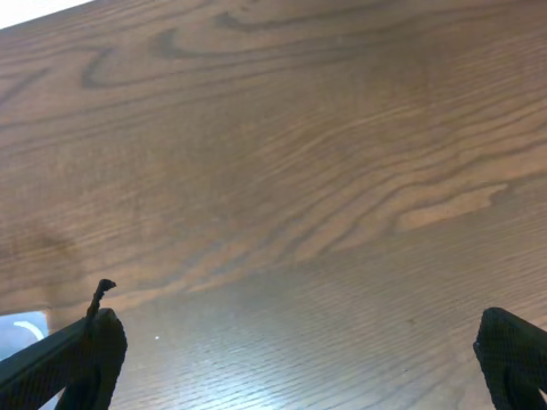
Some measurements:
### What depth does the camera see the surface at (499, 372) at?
~3.2 inches

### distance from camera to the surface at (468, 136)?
~14.4 inches

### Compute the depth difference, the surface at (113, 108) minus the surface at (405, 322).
~2.6 inches

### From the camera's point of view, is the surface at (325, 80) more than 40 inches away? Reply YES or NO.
NO

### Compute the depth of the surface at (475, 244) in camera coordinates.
~14.0 inches

